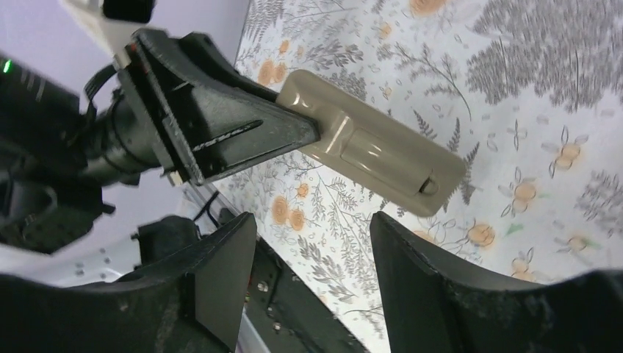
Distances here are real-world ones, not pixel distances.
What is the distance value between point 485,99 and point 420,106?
5.7 cm

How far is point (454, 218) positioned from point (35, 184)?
12.66 inches

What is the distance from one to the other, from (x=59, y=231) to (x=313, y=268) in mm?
250

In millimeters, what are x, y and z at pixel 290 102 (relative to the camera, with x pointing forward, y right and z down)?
(202, -15, -49)

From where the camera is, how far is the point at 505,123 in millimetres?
234

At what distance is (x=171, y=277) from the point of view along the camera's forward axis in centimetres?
7.3

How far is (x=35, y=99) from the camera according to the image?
0.202 metres

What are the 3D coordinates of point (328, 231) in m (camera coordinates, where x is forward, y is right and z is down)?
(0.366, 0.016, 0.059)

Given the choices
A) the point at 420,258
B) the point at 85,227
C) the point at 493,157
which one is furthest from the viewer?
the point at 85,227

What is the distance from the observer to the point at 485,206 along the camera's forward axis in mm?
240

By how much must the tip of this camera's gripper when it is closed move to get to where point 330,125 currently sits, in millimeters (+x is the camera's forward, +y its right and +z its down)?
(50, 11, -53)

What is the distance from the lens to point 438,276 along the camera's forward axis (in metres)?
0.073

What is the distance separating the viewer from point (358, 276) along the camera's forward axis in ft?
1.073

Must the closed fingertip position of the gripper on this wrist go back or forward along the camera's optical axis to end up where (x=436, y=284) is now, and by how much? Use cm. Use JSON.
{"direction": "back", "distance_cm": 7.9}

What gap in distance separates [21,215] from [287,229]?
0.874ft

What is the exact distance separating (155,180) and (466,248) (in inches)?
25.44

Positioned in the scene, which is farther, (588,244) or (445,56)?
(445,56)

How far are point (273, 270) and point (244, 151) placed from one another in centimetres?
26.2

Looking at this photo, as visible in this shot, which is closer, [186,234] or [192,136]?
[192,136]

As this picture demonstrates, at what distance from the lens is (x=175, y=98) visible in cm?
19.8

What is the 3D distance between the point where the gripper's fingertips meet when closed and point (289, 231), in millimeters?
278

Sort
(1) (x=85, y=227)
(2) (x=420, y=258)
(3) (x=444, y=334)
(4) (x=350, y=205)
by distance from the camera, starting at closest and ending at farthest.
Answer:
(3) (x=444, y=334), (2) (x=420, y=258), (1) (x=85, y=227), (4) (x=350, y=205)

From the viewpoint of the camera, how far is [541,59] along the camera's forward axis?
221mm

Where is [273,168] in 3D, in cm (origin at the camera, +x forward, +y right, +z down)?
(46.1, -5.9, -1.6)

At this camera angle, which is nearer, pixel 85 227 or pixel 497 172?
pixel 497 172

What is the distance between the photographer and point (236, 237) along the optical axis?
0.113 m

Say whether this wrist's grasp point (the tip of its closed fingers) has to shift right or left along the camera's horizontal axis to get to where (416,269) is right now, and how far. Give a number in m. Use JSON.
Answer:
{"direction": "right", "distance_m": 0.028}
